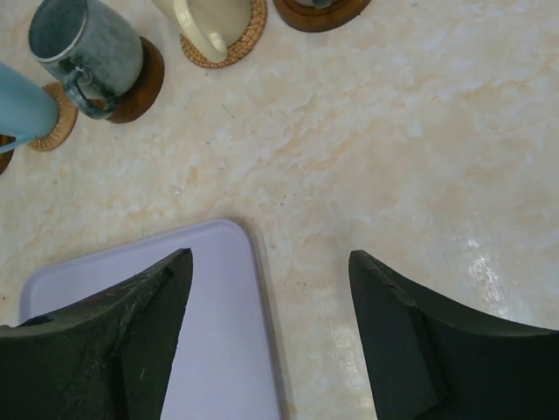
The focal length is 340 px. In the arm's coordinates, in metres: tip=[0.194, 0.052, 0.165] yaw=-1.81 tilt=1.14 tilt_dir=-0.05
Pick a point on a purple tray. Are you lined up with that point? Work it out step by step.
Purple tray: pixel (222, 374)
Where the gripper would land, going straight down: (340, 275)
Offset right in the image: about -0.110 m
Offset up in the image: about -0.088 m
Image right, in the arm's axes = (cos(yaw), sin(yaw)) = (cos(-1.81), sin(-1.81)) = (-0.237, -0.972)
Image up, in the arm's axes = (-sin(yaw), cos(yaw)) = (0.972, -0.237)
Move = offset right * image right + offset up * image up = -0.110 * (-0.237, -0.972) + (-0.088) * (0.972, -0.237) = (-0.059, 0.128) m
Goal = tip + move = (0.194, 0.052) + (-0.059, 0.128) = (0.135, 0.180) m
Length of the move = sqrt((-0.059)^2 + 0.128^2) = 0.141 m
Lined up (within 0.02 m)? 0.141 >= 0.02, so no
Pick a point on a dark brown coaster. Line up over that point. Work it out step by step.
Dark brown coaster: pixel (136, 101)
Where the gripper would land, going straight down: (340, 275)
Offset right in the image: about -0.225 m
Offset up in the image: about 0.199 m
Image right, in the arm's axes = (cos(yaw), sin(yaw)) = (cos(-1.81), sin(-1.81)) = (-0.237, -0.972)
Image up, in the arm's axes = (-sin(yaw), cos(yaw)) = (0.972, -0.237)
Move = offset right * image right + offset up * image up = -0.225 * (-0.237, -0.972) + 0.199 * (0.972, -0.237) = (0.247, 0.172) m
Goal = tip + move = (0.194, 0.052) + (0.247, 0.172) = (0.441, 0.224) m
Length of the move = sqrt(0.247^2 + 0.172^2) = 0.301 m
Lined up already (within 0.02 m)? 0.301 >= 0.02, so no
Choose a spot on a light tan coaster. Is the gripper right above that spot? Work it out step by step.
Light tan coaster: pixel (243, 45)
Where the gripper would land, going straight down: (340, 275)
Offset right in the image: about -0.091 m
Offset up in the image: about 0.239 m
Image right, in the arm's axes = (cos(yaw), sin(yaw)) = (cos(-1.81), sin(-1.81)) = (-0.237, -0.972)
Image up, in the arm's axes = (-sin(yaw), cos(yaw)) = (0.972, -0.237)
Move = offset right * image right + offset up * image up = -0.091 * (-0.237, -0.972) + 0.239 * (0.972, -0.237) = (0.254, 0.032) m
Goal = tip + move = (0.194, 0.052) + (0.254, 0.032) = (0.448, 0.084) m
Length of the move = sqrt(0.254^2 + 0.032^2) = 0.256 m
Lined up (within 0.02 m)? 0.256 >= 0.02, so no
